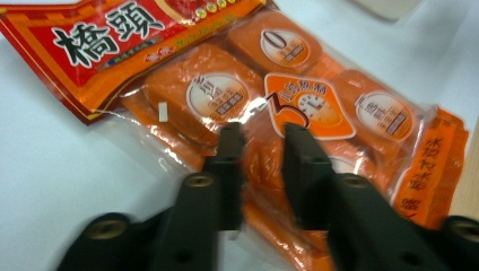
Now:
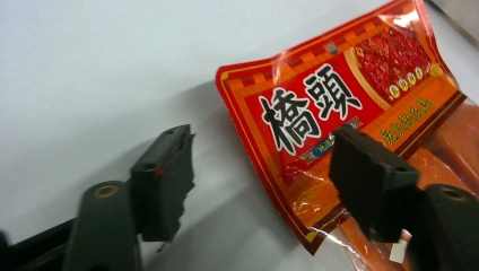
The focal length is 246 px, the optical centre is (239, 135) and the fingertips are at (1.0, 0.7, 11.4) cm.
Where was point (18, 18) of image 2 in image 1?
out of view
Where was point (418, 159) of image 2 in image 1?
[200, 53]
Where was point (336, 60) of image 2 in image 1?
out of view
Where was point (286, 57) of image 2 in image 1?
[89, 0]
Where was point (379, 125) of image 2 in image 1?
[178, 38]
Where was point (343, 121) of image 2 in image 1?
[144, 39]
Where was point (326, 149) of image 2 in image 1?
[121, 59]
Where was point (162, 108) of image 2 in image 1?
out of view
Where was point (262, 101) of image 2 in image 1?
[57, 31]
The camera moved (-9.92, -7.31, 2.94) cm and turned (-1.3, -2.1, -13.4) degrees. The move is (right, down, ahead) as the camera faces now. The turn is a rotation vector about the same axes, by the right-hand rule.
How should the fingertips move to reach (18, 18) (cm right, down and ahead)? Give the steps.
Match in image 1: out of view, so can't triangulate
Estimated depth: about 12.3 cm
Right of the camera = (x - centre x) * depth / focal length = (18 - 239) * 12.3 / 246 = -11.1 cm
Down from the camera = (y - centre y) * depth / focal length = (18 - 135) * 12.3 / 246 = -5.9 cm
Offset = (right, down, depth) - fingertips = (-11.1, -5.9, 12.3) - (1.0, 0.7, 11.4) = (-12.1, -6.6, 0.9) cm
If I closed now, would that point be between the fingertips? no
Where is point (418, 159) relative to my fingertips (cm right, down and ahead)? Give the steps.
Match in image 1: (200, 53)
Lens distortion: small
Without the rotation = (200, 53) rotated by (1.3, 2.1, 13.4) degrees = (230, 41)
Disparity in x = 230 - 418 = -188 px
Pixels from centre = 230 - 239 = -9 px
Depth = (focal length * move right - pixels from centre * move ahead) / disparity = (246 * (-9.92) - (-9) * 2.94) / (-188) = (-2440.32 - (-26.46)) / (-188) = -2413.86 / (-188) = 12.8 cm
Right of the camera = (x - centre x) * depth / focal length = (418 - 239) * 12.8 / 246 = 9.3 cm
Down from the camera = (y - centre y) * depth / focal length = (159 - 135) * 12.8 / 246 = 1.2 cm
Offset = (right, down, depth) - fingertips = (9.3, 1.2, 12.8) - (1.0, 0.7, 11.4) = (8.3, 0.5, 1.4) cm
If I closed now, would that point be between the fingertips? no
